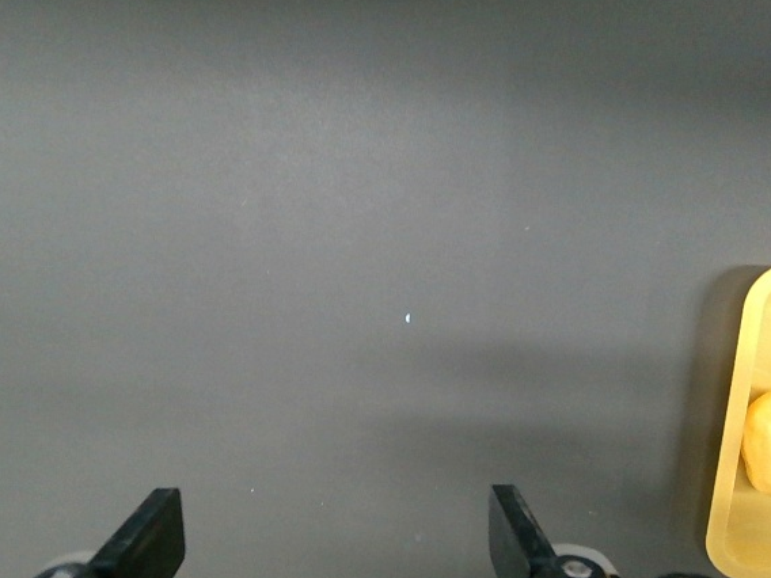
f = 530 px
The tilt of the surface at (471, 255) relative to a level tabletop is 0 degrees.
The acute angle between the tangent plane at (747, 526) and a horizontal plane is 7 degrees.
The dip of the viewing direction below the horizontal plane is 83 degrees.
